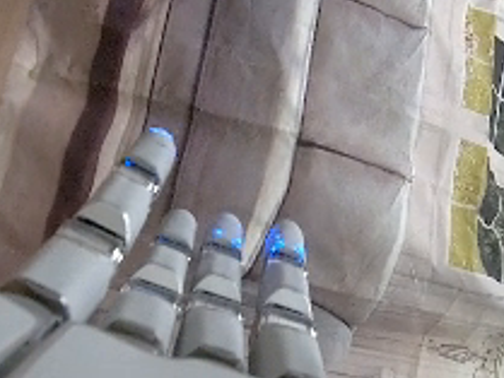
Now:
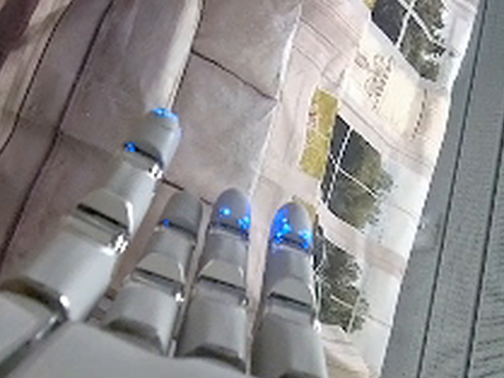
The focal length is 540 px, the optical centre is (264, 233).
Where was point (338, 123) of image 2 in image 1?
[498, 45]
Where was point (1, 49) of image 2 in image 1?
[121, 30]
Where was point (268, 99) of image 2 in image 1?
[417, 30]
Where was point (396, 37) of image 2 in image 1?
out of view
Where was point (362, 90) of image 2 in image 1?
out of view
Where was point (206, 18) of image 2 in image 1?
out of view
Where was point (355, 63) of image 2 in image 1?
out of view
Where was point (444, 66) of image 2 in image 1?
out of view
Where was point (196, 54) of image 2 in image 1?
out of view
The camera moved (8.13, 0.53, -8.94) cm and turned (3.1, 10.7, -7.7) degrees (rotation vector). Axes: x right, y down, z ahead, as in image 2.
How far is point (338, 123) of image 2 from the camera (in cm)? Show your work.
Same point in image 1: (498, 45)
Lens distortion: small, but non-square pixels can throw off triangulation
Depth ≈ 91.7 cm
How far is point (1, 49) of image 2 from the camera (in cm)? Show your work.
Same point in image 1: (121, 30)
Lens distortion: small, but non-square pixels can throw off triangulation
Depth ≈ 66.0 cm
